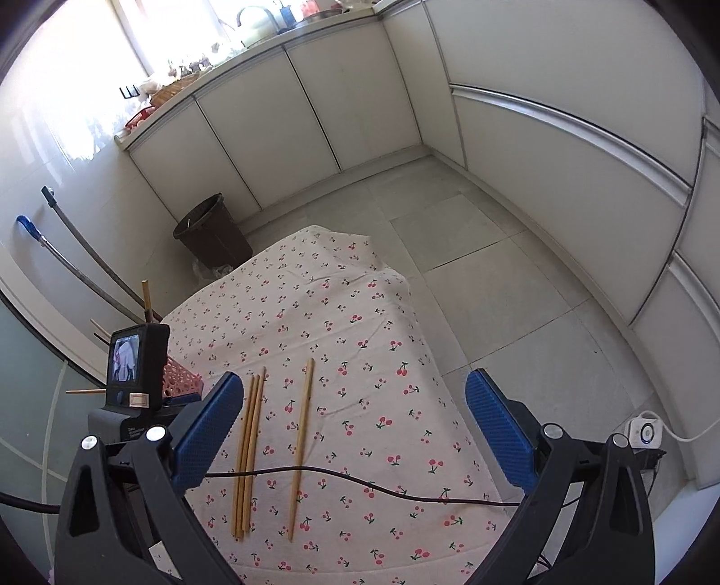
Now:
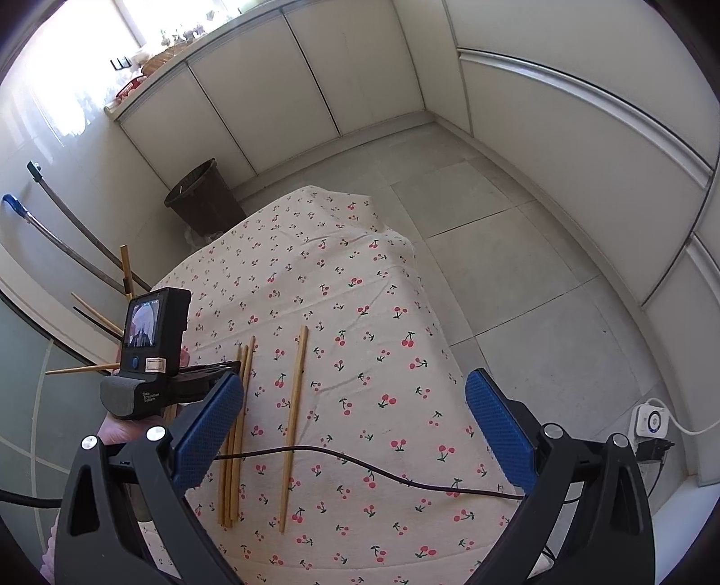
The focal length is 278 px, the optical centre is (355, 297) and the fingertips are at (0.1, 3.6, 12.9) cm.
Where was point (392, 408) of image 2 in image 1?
[388, 429]
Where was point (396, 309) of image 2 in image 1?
[392, 342]
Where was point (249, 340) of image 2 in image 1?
[260, 370]
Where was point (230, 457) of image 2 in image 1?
[243, 474]
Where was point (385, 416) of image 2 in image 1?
[382, 435]
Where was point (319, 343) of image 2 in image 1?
[324, 373]
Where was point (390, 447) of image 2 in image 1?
[387, 462]
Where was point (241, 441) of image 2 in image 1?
[253, 459]
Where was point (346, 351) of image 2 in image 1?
[348, 380]
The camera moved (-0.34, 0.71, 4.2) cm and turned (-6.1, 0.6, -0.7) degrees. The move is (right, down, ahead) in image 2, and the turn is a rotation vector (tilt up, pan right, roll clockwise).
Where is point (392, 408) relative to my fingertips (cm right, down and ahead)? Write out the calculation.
In image 1: (388, 429)
Lens distortion: too large to triangulate
Estimated depth ≈ 24.4 cm
Right of the camera ≈ 3.5 cm
Down from the camera ≈ 10.4 cm
From the fingertips = (right, down, depth) − fingertips = (3.5, 10.4, 24.4) − (0.1, 3.6, 12.9) = (3.4, 6.8, 11.5) cm
Between the fingers? no
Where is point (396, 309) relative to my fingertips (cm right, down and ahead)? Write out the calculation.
In image 1: (392, 342)
Lens distortion: small
Without the rotation = (392, 342) rotated by (6.1, -0.6, 0.7) degrees = (388, 312)
Disparity in x = 388 − 396 = -8 px, too small to triangulate
Estimated depth ≈ 30.3 cm
Right of the camera = (x − centre x) × depth ÷ focal length = (396 − 355) × 30.3 ÷ 278 = 4.5 cm
Down from the camera = (y − centre y) × depth ÷ focal length = (309 − 297) × 30.3 ÷ 278 = 1.3 cm
From the fingertips = (right, down, depth) − fingertips = (4.5, 1.3, 30.3) − (0.1, 3.6, 12.9) = (4.4, -2.3, 17.4) cm
Between the fingers? no
